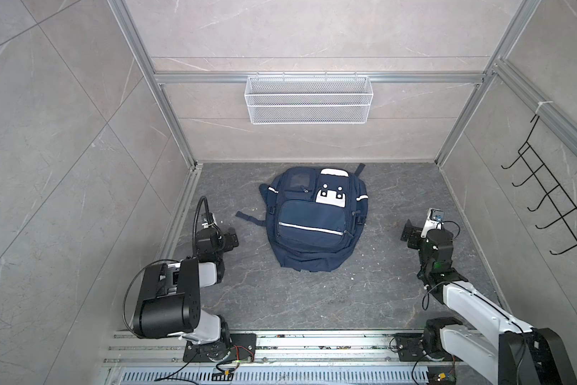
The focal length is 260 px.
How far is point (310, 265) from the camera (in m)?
0.871
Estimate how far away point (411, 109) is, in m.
1.054
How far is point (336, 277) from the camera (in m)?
0.885
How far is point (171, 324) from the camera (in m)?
0.438
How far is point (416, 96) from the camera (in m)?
1.022
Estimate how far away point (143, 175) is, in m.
0.906
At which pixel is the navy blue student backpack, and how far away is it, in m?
(314, 218), 0.940 m
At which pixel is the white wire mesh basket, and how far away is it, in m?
(337, 103), 0.897 m
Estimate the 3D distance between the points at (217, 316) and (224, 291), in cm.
20.8
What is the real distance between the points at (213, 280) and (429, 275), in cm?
55.1
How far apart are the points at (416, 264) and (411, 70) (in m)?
0.697
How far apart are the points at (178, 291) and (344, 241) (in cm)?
58.1
